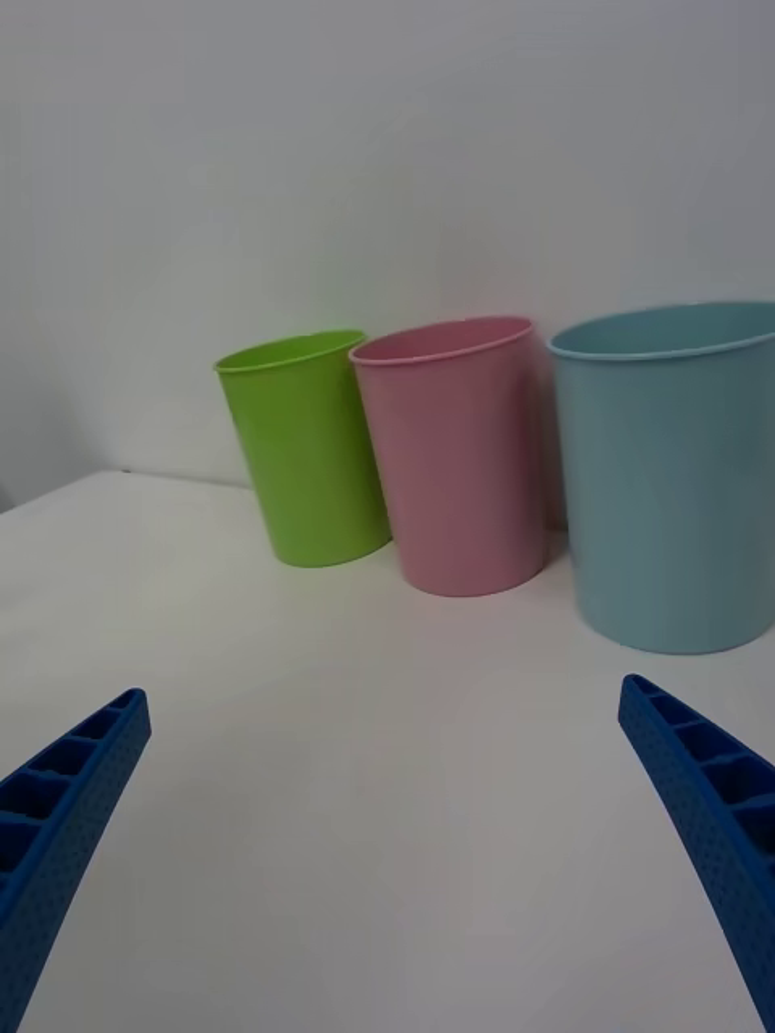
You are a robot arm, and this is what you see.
Q: In this gripper camera view, is the pink bin at 452,431 too wide to fit between fingers that open to 0.3 metres?
A: nope
Q: Keeping the pink bin at 452,431 where it is, which way must the light blue bin at 669,449 be moved to reach it, right or left?
A: left
